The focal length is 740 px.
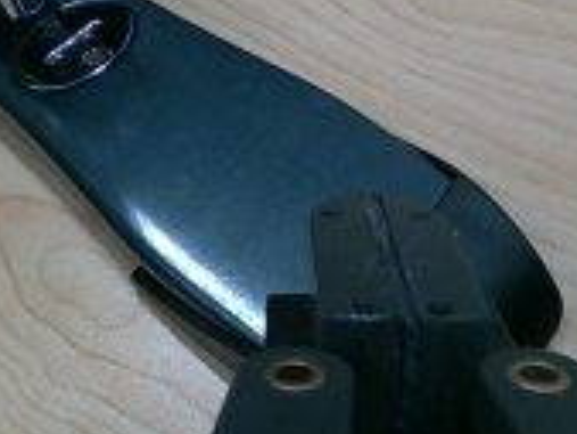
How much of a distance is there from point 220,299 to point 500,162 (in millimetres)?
62

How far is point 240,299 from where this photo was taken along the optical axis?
11.7cm

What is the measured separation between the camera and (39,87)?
15.1 cm

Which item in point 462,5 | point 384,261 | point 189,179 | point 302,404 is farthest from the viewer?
point 462,5

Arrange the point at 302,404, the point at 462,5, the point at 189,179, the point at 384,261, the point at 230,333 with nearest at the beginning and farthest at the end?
the point at 302,404 → the point at 384,261 → the point at 230,333 → the point at 189,179 → the point at 462,5

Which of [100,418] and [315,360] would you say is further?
[100,418]

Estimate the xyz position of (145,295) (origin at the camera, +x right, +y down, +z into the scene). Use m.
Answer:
(-0.026, 0.014, 0.135)

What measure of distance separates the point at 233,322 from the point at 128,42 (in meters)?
0.072

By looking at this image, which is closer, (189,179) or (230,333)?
(230,333)

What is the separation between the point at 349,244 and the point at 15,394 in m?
0.074

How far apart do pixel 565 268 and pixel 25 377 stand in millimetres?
97

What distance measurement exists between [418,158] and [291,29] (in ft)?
0.237

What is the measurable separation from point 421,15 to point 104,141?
77 mm

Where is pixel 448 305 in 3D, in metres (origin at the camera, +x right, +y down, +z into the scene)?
(0.017, 0.009, 0.078)

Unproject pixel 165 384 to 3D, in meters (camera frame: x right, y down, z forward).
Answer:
(-0.021, 0.029, 0.128)

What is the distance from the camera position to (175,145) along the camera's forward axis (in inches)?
5.45

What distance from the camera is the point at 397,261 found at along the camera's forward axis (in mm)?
86

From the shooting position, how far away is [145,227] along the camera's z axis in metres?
0.130

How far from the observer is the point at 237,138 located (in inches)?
5.39

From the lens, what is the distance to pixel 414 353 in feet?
0.248

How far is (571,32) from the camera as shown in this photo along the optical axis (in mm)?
159

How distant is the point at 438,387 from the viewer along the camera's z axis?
0.248ft
